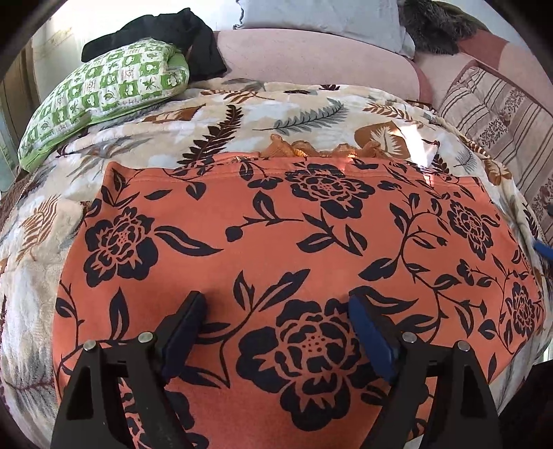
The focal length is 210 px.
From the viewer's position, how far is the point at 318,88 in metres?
0.44

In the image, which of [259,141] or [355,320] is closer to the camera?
[355,320]

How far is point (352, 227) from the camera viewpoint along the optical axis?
14.3 cm

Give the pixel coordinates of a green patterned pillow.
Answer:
[100, 93]

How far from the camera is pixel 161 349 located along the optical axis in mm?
64

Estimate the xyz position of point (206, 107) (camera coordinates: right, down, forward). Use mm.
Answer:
(-131, -246, 331)

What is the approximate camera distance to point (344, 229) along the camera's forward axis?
14.2 centimetres

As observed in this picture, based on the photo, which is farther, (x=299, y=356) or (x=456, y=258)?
(x=456, y=258)

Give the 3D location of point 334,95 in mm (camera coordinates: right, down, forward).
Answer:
(141, -344, 415)

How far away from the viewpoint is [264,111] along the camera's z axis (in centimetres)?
33.4

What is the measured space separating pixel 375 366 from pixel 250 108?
406 mm

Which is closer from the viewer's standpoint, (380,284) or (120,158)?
(380,284)

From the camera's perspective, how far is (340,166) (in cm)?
19.7

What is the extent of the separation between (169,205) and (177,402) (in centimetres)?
13.6

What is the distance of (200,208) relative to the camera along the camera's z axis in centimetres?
14.8

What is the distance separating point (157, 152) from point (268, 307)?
26.9 centimetres

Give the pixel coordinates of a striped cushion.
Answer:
(500, 114)

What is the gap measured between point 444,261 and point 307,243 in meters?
0.12

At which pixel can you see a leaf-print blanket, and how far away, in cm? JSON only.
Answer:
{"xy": [241, 114], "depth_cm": 32.1}

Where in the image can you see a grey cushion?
(321, 17)

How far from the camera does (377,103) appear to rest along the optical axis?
0.43 m
